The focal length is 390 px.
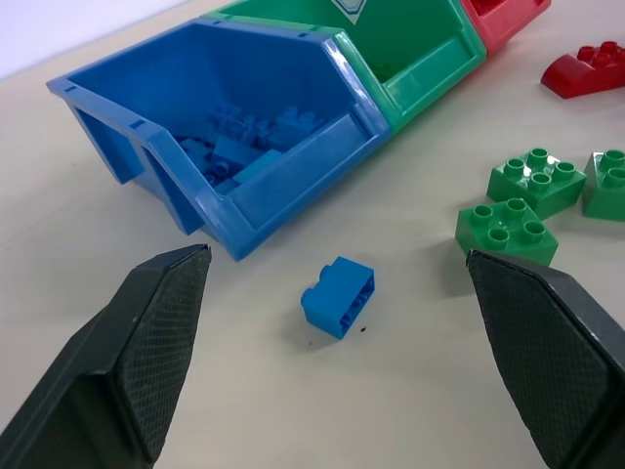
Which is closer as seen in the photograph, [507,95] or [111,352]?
[111,352]

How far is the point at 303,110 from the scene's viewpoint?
241 mm

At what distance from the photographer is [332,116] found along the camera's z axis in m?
0.226

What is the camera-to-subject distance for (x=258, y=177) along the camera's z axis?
0.566 feet

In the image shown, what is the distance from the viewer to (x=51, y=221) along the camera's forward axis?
0.869 feet

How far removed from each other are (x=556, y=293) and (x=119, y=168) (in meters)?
0.254

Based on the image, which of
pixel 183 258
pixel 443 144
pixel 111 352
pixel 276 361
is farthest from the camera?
pixel 443 144

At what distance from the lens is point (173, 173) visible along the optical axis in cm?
15.9

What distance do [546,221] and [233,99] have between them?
8.85 inches

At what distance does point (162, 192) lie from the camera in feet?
0.629

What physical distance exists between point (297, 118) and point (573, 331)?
0.665 feet

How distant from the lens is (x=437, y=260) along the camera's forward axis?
180 mm

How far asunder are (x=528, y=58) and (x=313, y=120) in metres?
0.208

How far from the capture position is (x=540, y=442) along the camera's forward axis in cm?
7.1

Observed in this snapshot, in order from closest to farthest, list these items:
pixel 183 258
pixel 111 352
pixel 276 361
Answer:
pixel 111 352
pixel 183 258
pixel 276 361

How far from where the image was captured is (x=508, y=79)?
11.45 inches

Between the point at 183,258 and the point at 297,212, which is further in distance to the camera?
the point at 297,212

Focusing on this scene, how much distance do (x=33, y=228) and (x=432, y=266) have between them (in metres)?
0.262

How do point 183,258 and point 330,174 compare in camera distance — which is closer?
point 183,258

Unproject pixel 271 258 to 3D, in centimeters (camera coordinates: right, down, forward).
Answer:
(-2.1, 1.2, 19.7)

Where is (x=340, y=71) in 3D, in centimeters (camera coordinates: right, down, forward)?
(1.5, -8.8, 20.6)

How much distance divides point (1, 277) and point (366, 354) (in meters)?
0.223

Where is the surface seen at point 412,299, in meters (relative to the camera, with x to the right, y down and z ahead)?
(0.043, 0.027, 0.166)
